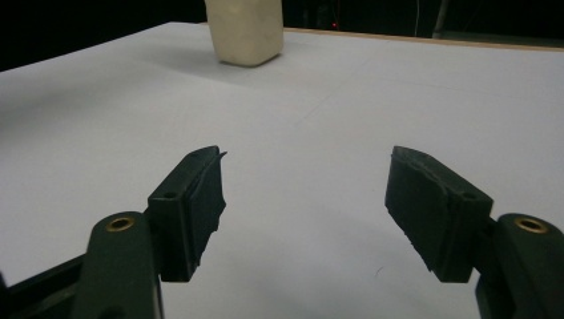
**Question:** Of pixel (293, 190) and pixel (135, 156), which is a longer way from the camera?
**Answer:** Pixel (135, 156) is further.

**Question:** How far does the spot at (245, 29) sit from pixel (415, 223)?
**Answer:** approx 0.328 m

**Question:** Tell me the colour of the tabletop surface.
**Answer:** The tabletop surface is white.

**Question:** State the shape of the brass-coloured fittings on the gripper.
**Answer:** The brass-coloured fittings are round and ring-shaped.

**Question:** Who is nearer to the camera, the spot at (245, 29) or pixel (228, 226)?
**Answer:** It looks like pixel (228, 226) is nearer.

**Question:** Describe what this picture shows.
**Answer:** Two dark gripper fingers are held open over a mostly empty white surface, with the lower part of a pale cream object standing near the far edge against a dark background.

